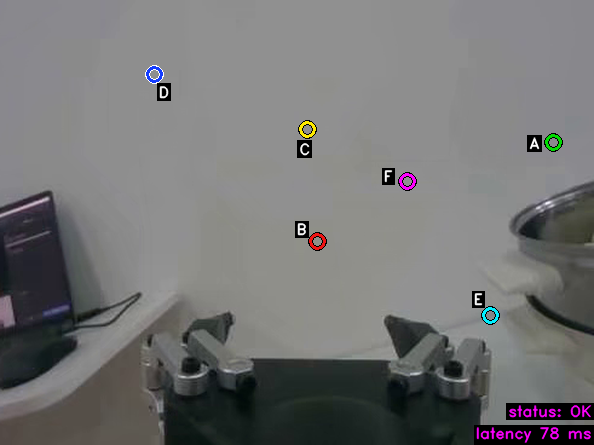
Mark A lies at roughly 25in from the camera.
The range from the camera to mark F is 26in.
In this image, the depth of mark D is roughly 27in.
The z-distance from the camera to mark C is 27in.
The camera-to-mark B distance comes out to 28in.
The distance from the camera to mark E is 27in.
